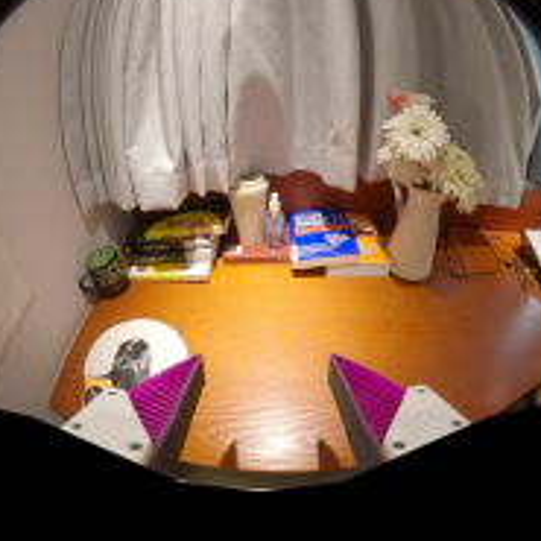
Measured from the camera, the point at (334, 147) is 0.436 m away.
Measured from the camera, the point at (375, 77) is 0.368 m away.
In this image, the depth of the point at (89, 185) is roughly 0.457 m.
Of the point at (328, 71) and the point at (323, 147), the shallower in depth is the point at (328, 71).
The point at (62, 349) appears at a camera distance of 0.394 m.
The segment joining the point at (89, 185) and the point at (323, 147) has a length of 0.546 m.
In this image, the depth of the point at (150, 100) is roughly 0.347 m.
Between the point at (328, 71) and the point at (375, 77), the distance is 0.107 m.
